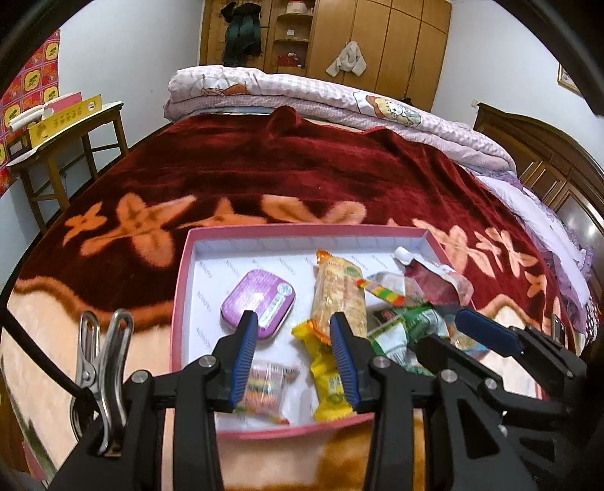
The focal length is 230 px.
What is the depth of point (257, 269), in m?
0.20
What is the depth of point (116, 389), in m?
0.05
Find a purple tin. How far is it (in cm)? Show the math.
Position in the image: (261, 292)
Edge pixels: (234, 288), (284, 319)
Span in the image = √((284 − 234)² + (319 − 288)²) = 59 px
True span ≈ 4.7 cm
Depth = focal length × true span ÷ span in the image = 230 × 4.7 ÷ 59 = 18.3 cm
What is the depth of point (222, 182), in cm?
31.5
